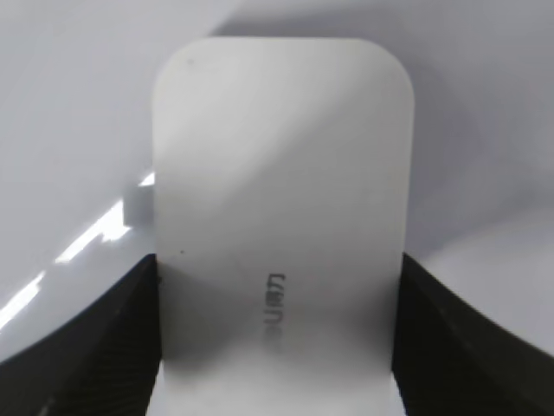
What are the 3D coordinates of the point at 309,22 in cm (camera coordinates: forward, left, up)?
(12.4, -0.9, 4.9)

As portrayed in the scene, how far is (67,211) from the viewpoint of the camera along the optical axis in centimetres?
13.5

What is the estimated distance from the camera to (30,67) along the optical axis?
12.6 centimetres

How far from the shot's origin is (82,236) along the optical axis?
13.8cm

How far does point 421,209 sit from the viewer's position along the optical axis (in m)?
0.141

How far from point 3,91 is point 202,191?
0.074 m

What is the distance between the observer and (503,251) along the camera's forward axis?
147 mm

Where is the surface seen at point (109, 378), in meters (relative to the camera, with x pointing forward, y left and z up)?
(0.079, 0.031, -0.035)

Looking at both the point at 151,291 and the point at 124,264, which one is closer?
the point at 151,291

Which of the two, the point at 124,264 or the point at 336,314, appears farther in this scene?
the point at 124,264

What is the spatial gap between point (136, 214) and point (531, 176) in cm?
12.9

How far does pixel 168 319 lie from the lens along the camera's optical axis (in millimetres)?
110

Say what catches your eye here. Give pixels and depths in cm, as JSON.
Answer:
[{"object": "eraser", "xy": [281, 156], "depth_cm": 10.1}]

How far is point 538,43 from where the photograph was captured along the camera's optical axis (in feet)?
0.420

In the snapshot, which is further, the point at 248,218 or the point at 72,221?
the point at 72,221

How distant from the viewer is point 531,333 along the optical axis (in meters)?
0.157

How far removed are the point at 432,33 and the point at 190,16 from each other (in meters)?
0.071

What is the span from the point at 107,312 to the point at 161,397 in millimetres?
82
